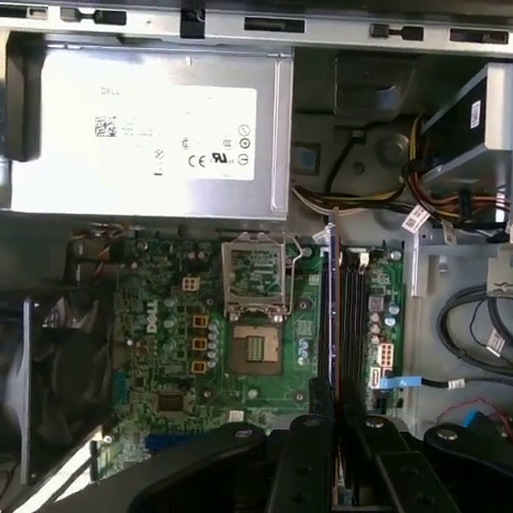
The real-world width of the grey box located at (170, 133) is close to 7.8 cm.
The span of the grey box located at (170, 133) along its longest direction is 11.9 cm.
